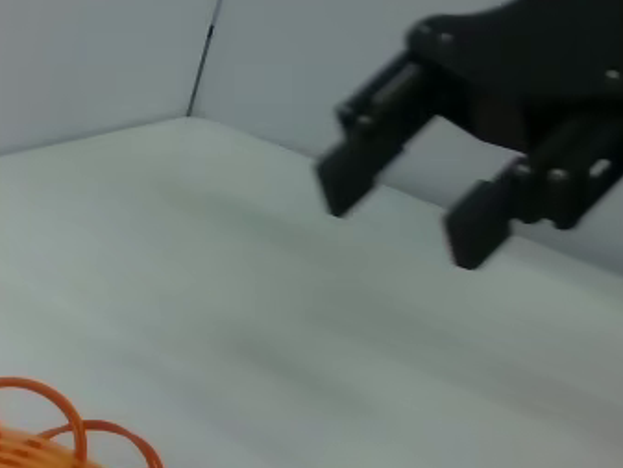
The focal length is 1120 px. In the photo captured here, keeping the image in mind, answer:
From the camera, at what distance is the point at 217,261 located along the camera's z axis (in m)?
0.663

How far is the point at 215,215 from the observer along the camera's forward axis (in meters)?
0.740

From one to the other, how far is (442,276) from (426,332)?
106 mm

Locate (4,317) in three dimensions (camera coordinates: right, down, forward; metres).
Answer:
(-0.143, 0.039, 0.516)

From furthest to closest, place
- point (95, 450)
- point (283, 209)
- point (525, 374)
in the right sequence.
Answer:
point (283, 209)
point (525, 374)
point (95, 450)

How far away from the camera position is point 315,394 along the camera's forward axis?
1.770 feet

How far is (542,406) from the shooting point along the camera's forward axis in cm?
60.7

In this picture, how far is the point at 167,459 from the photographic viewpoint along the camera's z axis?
44.5cm

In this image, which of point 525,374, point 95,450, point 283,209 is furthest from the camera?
point 283,209

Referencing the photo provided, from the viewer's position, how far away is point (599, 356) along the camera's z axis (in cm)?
70.0

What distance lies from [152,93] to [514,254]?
11.95 inches

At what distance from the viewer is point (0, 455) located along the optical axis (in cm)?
32.4

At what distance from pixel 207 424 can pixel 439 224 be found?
0.420 m

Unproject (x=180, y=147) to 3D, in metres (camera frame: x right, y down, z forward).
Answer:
(-0.101, -0.067, 0.866)

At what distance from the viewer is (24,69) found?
713mm

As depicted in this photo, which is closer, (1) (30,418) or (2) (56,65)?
(1) (30,418)

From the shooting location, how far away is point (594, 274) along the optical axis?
2.806ft

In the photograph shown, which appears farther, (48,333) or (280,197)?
(280,197)

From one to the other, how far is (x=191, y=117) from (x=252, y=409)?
1.608 ft

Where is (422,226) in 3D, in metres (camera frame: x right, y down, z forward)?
(0.082, -0.005, 0.850)

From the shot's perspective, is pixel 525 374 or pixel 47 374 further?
pixel 525 374

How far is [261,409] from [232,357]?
0.047 m

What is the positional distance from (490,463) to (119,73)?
434mm
